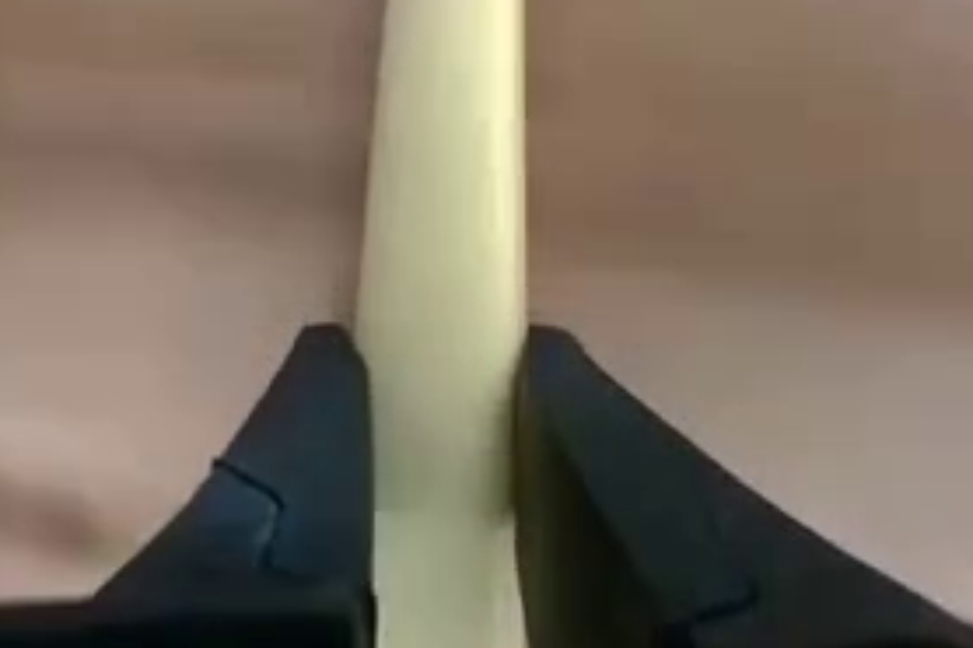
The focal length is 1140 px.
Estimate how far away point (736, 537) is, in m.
0.067
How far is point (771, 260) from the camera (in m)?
0.104
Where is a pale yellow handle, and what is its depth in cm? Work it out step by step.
Position in the image: (442, 236)
Endpoints: (358, 345), (519, 345)
Span in pixels = 519 - 358 = 161 px
True span ≈ 1.5 cm
Depth = focal length * true span / span in pixels = 1140 * 1.5 / 161 = 10.6 cm
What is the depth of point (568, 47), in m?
0.103
